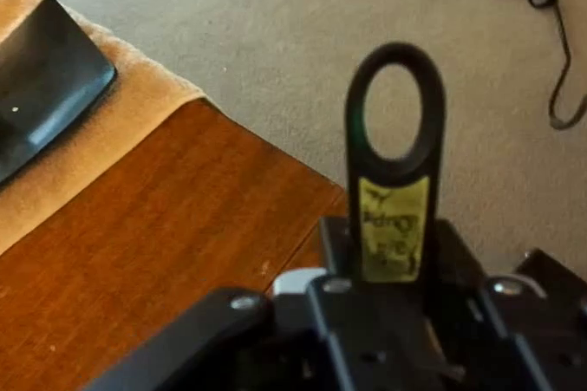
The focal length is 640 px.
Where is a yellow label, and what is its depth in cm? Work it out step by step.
Pixel: (394, 206)
Opposite edges: (361, 229), (424, 229)
Apparent size = 424 - 361 = 63 px
Actual size ~ 1.5 cm
Distance = focal length * actual size / apparent size = 640 * 1.5 / 63 = 15.2 cm
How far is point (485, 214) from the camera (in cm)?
115.7
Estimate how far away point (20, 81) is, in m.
0.466
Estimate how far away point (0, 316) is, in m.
0.415
